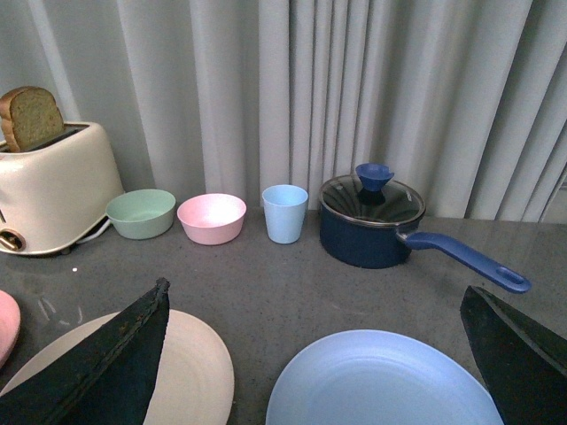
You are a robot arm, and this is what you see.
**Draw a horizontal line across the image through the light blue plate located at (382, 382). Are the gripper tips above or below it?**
above

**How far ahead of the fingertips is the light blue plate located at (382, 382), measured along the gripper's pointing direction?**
6.3 inches

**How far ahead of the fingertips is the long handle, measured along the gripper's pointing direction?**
10.9 inches

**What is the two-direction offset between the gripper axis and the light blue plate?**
3.8 inches to the right, 10.7 inches down

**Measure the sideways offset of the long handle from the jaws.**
8.8 inches to the right

